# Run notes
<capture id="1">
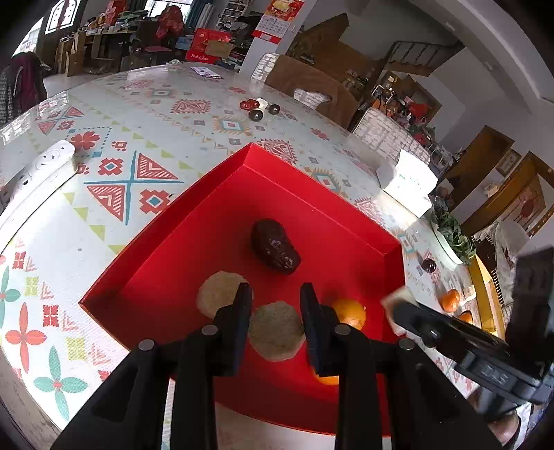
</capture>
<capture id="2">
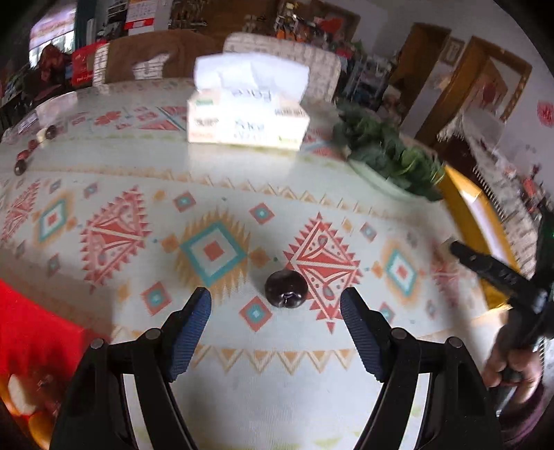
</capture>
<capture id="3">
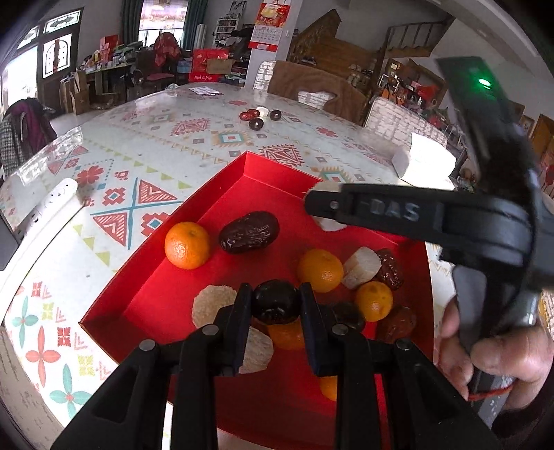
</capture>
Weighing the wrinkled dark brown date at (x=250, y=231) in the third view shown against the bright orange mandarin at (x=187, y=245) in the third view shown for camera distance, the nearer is the bright orange mandarin.
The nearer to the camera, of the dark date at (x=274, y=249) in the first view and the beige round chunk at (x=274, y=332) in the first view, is the beige round chunk.
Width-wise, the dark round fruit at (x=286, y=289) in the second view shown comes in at 3.0 cm.
